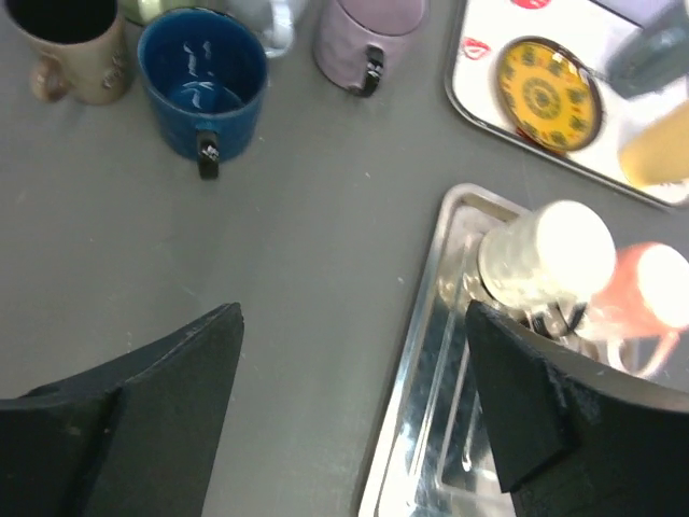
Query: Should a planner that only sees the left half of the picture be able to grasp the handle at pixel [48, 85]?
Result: yes
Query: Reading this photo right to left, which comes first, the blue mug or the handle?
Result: the blue mug
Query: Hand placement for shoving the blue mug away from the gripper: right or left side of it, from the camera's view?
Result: right
